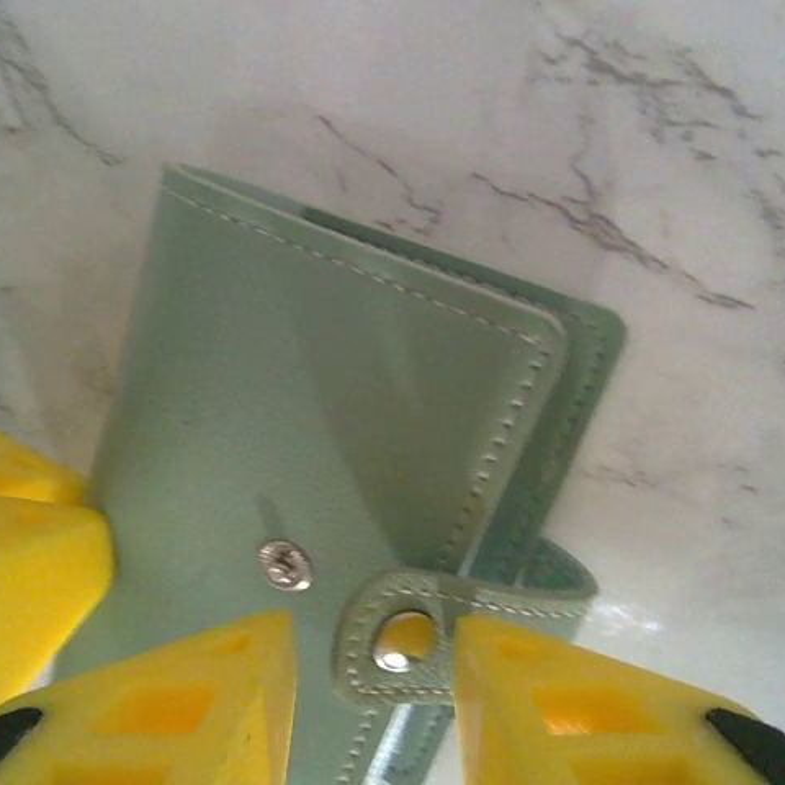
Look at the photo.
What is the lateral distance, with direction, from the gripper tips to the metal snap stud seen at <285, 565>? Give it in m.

0.014 m left.

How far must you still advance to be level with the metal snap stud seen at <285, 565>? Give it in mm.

9 mm.

